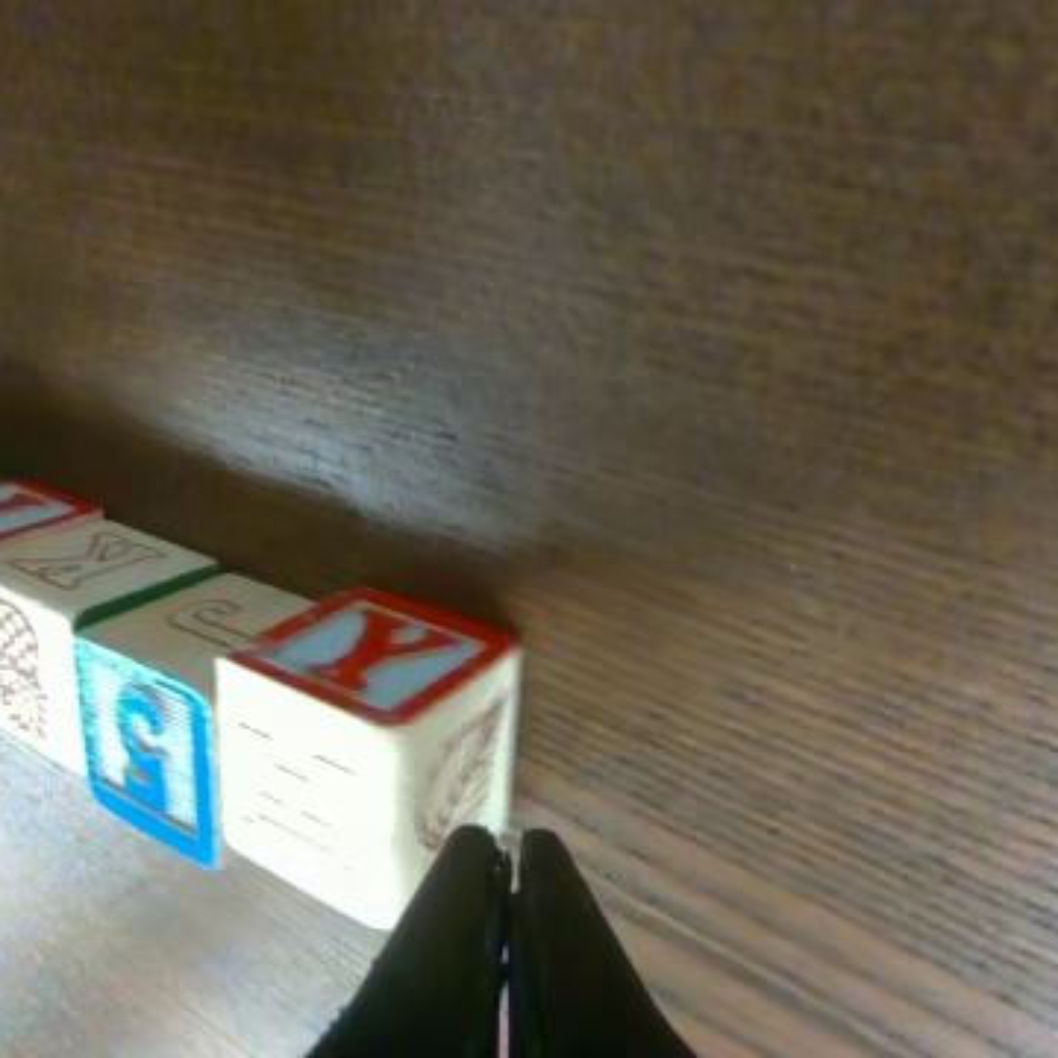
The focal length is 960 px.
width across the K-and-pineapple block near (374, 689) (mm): 40
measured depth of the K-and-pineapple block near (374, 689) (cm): 11.9
